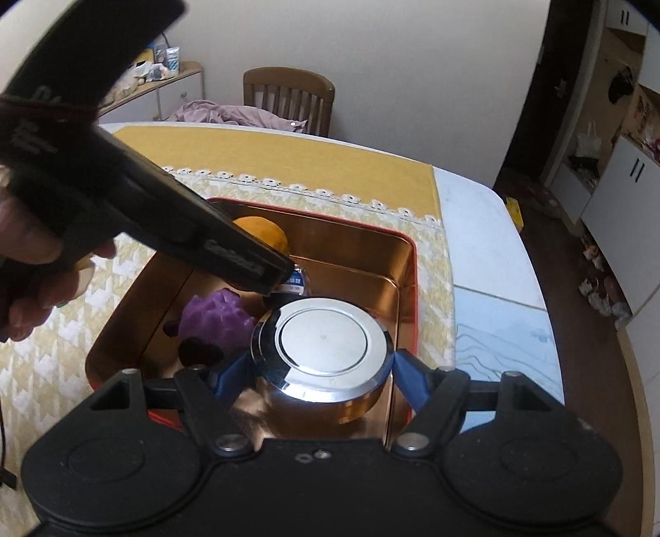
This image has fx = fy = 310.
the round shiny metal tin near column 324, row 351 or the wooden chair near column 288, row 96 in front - the round shiny metal tin
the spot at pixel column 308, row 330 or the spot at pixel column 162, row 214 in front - the spot at pixel column 162, row 214
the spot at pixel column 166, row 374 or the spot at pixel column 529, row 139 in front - the spot at pixel column 166, row 374
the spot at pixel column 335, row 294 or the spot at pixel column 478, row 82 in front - the spot at pixel column 335, row 294
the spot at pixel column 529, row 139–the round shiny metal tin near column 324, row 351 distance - 120.3 in
